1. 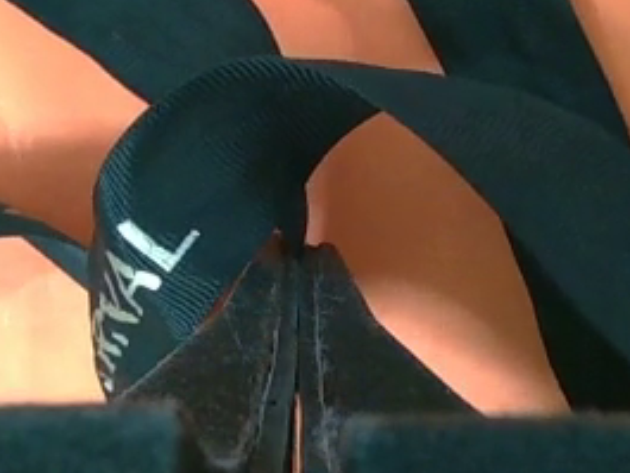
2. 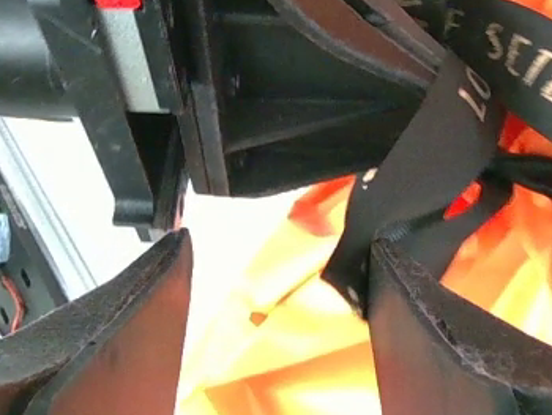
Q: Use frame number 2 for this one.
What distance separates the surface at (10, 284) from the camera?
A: ~0.438 m
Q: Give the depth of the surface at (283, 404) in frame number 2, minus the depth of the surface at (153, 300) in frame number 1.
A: 0.098 m
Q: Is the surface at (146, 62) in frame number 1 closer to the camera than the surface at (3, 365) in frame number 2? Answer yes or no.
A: no
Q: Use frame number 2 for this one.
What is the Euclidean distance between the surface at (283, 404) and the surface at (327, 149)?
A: ~0.105 m
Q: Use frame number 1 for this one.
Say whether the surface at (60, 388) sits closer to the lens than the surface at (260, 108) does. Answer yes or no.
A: no
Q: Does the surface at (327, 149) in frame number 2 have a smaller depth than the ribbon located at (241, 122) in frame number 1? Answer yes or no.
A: no
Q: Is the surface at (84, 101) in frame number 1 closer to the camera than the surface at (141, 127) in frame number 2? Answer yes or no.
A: no
